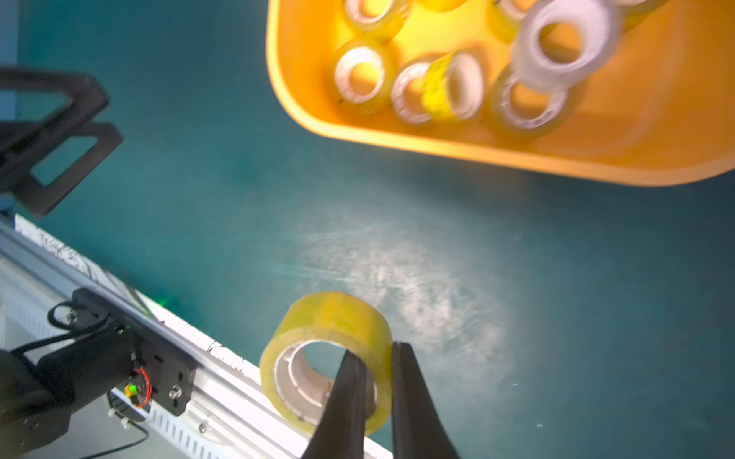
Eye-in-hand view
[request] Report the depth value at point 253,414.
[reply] 271 mm from the camera.
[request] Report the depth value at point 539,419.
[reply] 196 mm from the camera.
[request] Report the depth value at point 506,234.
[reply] 190 mm from the camera.
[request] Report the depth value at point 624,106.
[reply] 161 mm from the camera.
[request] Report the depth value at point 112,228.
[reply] 304 mm from the camera.
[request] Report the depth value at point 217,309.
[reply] 271 mm from the camera.
